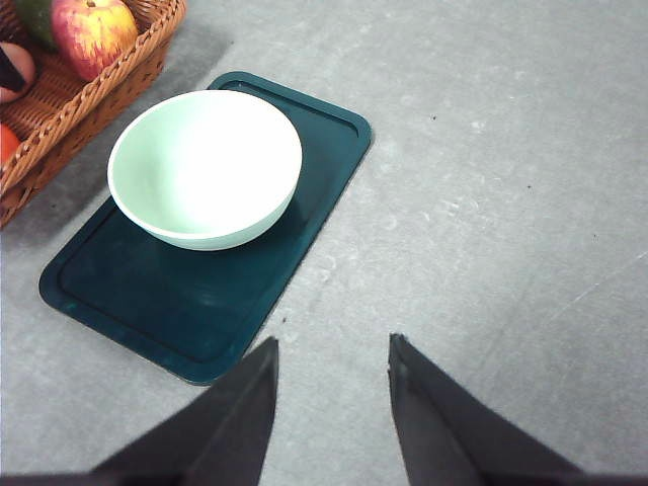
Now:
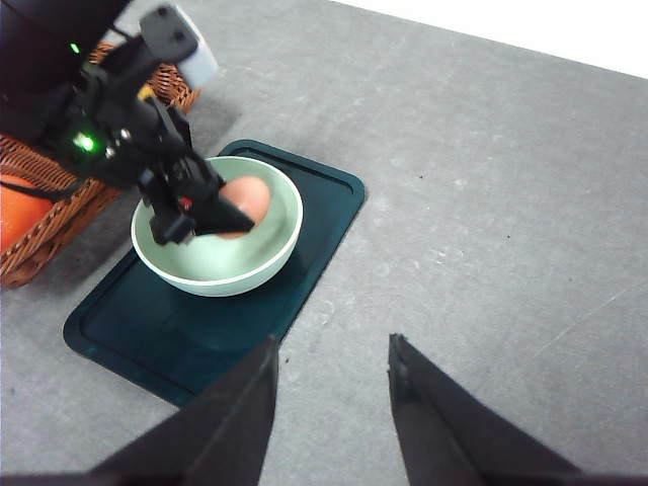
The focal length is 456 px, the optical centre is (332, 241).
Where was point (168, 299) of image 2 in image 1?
[153, 251]
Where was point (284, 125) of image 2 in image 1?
[281, 55]
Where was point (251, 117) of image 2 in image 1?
[244, 46]
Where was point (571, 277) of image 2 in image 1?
[596, 233]
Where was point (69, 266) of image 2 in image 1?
[43, 213]
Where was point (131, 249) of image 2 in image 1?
[110, 195]
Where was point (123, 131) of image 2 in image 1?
moved
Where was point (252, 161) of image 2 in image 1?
[243, 96]
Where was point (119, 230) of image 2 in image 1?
[98, 173]
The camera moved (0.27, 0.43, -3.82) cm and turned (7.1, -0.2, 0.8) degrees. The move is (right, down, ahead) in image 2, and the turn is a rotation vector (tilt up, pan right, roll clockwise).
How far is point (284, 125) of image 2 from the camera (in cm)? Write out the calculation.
Match in image 1: (281, 55)
Lens distortion: small
Corrected for the turn = (281, 55) rotated by (-7.1, 0.2, -0.8) degrees = (283, 119)
Disparity in y = 119 − 125 = -6 px, too small to triangulate
Depth ≈ 52.6 cm
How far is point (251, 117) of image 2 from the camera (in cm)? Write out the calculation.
Match in image 1: (244, 46)
Lens distortion: small
Corrected for the turn = (244, 46) rotated by (-7.1, 0.2, -0.8) degrees = (247, 111)
Disparity in y = 111 − 117 = -6 px, too small to triangulate
Depth ≈ 53.3 cm
